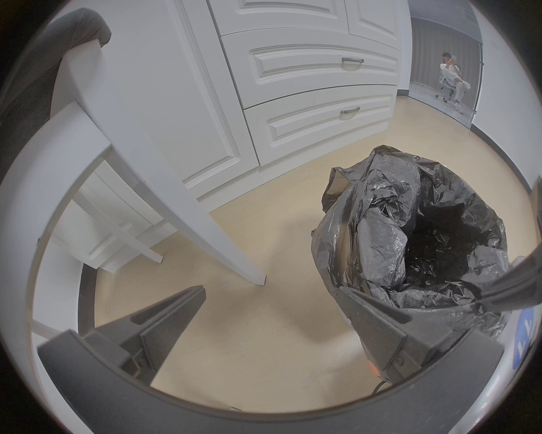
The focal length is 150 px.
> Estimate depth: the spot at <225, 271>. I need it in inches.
14.4 inches
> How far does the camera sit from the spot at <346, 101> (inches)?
15.9 inches
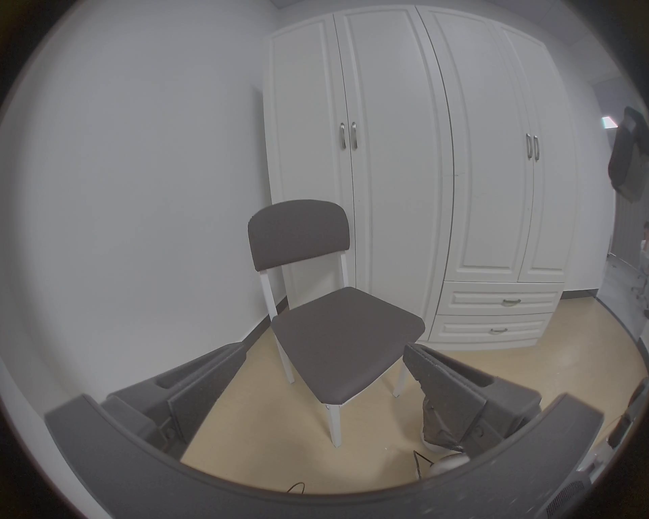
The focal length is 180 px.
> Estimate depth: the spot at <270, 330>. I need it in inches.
43.7 inches
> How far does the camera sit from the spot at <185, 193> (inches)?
21.6 inches
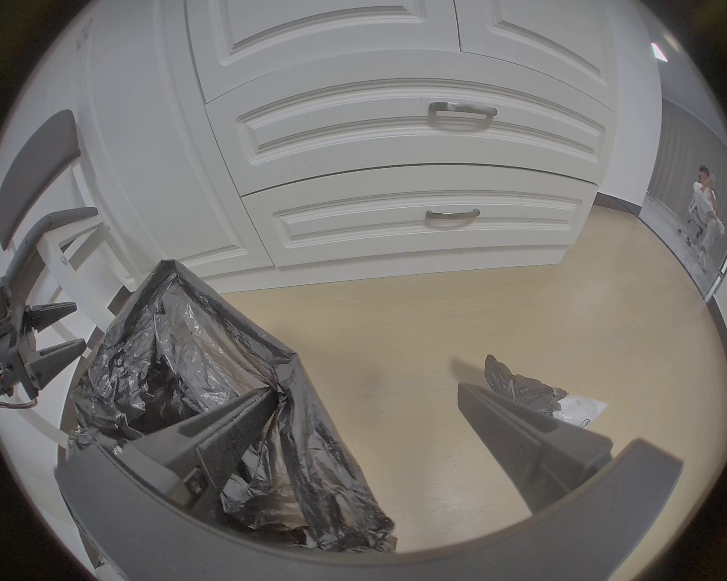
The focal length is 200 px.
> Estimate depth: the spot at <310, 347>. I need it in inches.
15.1 inches
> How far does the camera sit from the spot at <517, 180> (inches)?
11.1 inches
